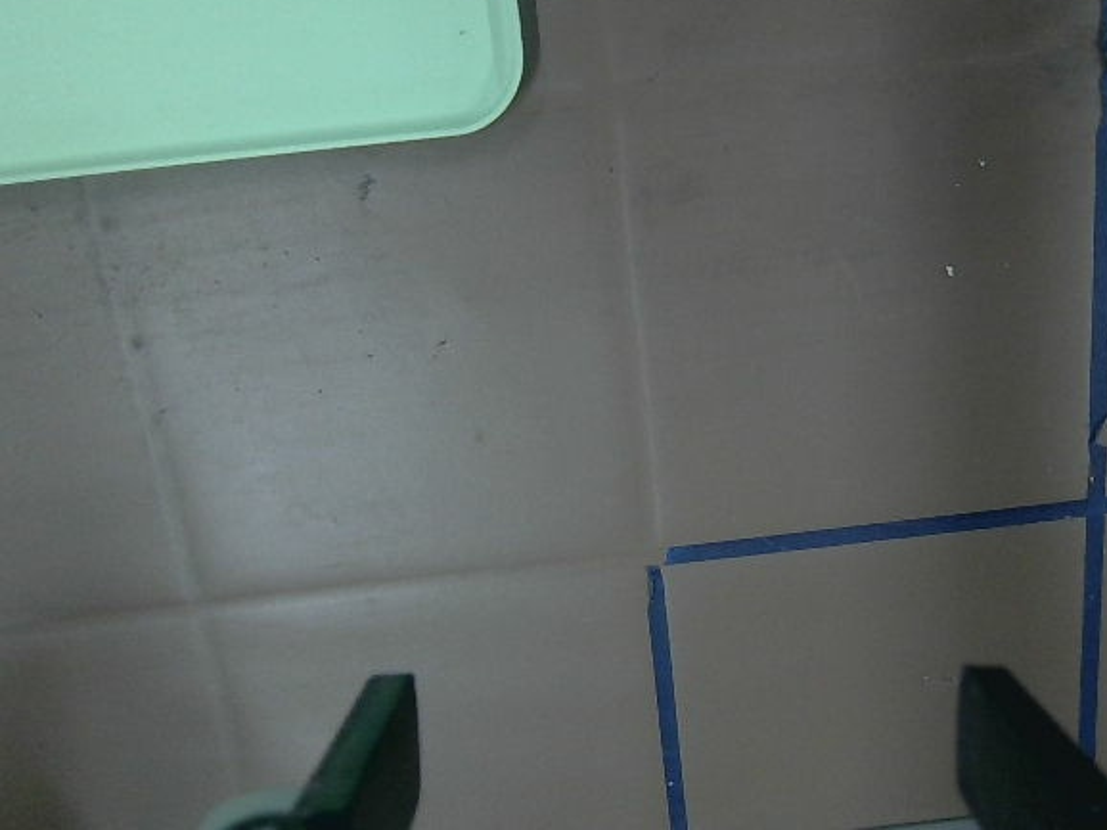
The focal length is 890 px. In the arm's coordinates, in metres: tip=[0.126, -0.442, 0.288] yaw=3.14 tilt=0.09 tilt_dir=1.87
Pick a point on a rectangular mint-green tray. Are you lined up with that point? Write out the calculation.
Rectangular mint-green tray: at (173, 35)
Spot straight below the gripper: (629, 380)
Gap right in the image ≈ -0.199 m
Gap up in the image ≈ 0.166 m
Image right, in the arm's axes = (cos(yaw), sin(yaw)) = (cos(3.14), sin(3.14)) = (-1.000, 0.002)
Image up, in the arm's axes = (-sin(yaw), cos(yaw)) = (-0.002, -1.000)
Move = gap right · image right + gap up · image up = -0.199 · (-1.000, 0.002) + 0.166 · (-0.002, -1.000) = (0.199, -0.166) m
Goal = tip + move = (0.126, -0.442) + (0.199, -0.166) = (0.325, -0.608) m
Distance to move = √(0.199² + (-0.166)²) = 0.259 m
Lined up (within 0.02 m)? 0.259 ≥ 0.02, so no
